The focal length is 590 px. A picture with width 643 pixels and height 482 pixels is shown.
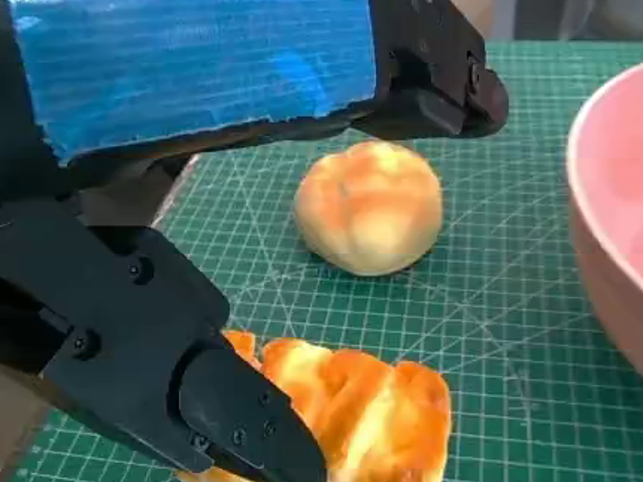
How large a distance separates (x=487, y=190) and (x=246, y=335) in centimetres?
17.8

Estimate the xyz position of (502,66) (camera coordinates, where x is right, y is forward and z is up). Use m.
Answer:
(0.142, 0.443, 0.137)

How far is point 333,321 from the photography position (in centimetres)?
29.4

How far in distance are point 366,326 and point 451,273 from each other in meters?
0.054

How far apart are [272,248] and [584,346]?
0.171 metres

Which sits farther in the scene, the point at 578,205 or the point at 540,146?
the point at 540,146

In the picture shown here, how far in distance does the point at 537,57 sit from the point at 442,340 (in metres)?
0.284

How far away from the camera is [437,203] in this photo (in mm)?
303

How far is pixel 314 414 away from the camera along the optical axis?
0.720 ft

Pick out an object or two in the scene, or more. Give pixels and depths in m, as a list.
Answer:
- long glazed bread (349, 421): 0.211 m
- round bun (366, 208): 0.289 m

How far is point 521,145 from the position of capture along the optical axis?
1.226 feet

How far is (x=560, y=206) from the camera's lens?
0.329 m

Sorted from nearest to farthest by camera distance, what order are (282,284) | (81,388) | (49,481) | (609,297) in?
(81,388)
(609,297)
(49,481)
(282,284)

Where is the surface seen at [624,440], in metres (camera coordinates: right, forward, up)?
(0.123, 0.230, -0.081)

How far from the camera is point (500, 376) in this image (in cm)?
26.0

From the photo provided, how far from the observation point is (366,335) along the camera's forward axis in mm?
286

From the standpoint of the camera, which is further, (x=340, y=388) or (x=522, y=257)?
(x=522, y=257)

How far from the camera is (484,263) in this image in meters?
0.307
